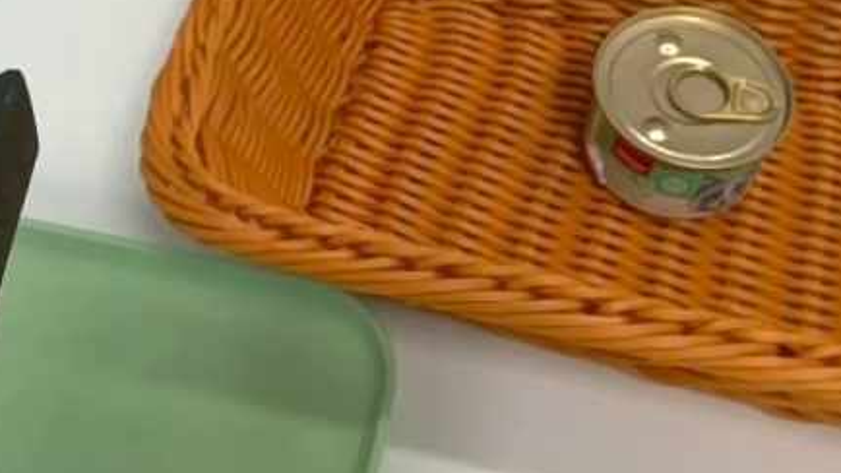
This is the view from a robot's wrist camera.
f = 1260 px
If this photo were mirrored side-to-side, on which side of centre would the small tin can located at (x=694, y=92) be: left or right?
[A] right
[B] left

B

Tapping the small tin can located at (x=694, y=92) on its right edge sends it which way, away from the centre or toward the centre of the image?
[A] away from the centre
[B] toward the centre

B

